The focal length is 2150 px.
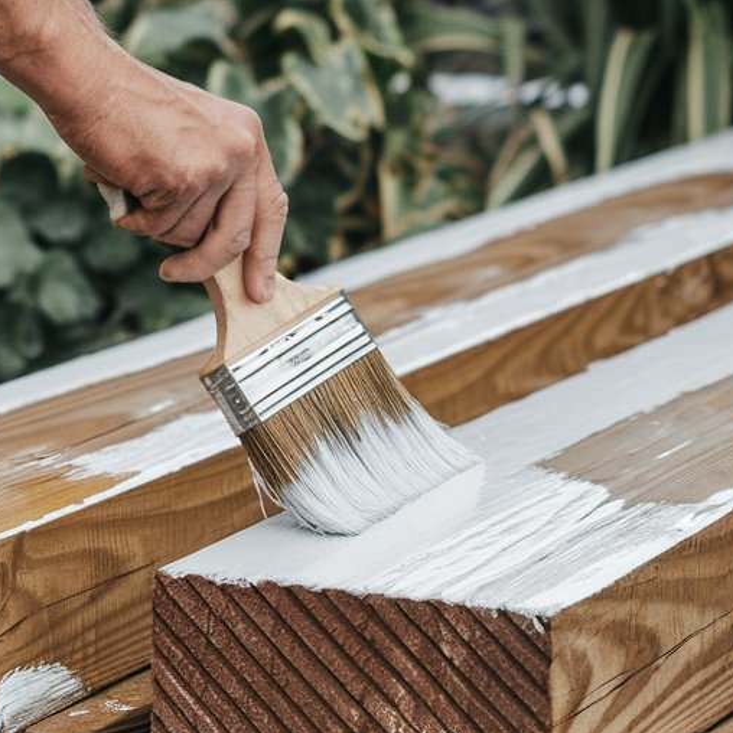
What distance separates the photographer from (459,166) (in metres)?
4.51

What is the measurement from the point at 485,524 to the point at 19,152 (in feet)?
6.70

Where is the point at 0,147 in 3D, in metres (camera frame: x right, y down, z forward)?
(-0.64, -0.38, 3.76)

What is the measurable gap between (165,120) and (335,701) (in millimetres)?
521

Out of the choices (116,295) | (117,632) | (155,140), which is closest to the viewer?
(155,140)

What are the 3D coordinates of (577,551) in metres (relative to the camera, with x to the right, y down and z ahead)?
(0.18, 0.16, 1.89)

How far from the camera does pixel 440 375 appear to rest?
266cm

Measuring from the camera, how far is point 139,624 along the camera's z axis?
2235mm

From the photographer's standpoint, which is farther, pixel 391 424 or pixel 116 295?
pixel 116 295

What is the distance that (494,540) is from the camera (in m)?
1.93

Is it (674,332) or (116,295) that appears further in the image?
(116,295)

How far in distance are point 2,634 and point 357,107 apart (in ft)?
6.78

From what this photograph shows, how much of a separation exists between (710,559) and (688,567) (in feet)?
0.15

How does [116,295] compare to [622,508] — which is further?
[116,295]

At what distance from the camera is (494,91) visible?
18.6ft

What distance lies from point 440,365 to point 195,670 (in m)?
0.88

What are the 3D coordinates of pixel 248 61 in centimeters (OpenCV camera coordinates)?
(-23, -59, 417)

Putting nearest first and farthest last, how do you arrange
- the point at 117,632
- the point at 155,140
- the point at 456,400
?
the point at 155,140 → the point at 117,632 → the point at 456,400

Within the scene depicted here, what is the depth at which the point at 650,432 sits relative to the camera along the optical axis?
90.2 inches

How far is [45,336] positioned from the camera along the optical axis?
3776 millimetres

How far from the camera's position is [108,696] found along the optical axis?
2139 mm

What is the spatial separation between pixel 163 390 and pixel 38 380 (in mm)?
177

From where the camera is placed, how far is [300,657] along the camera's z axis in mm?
1811
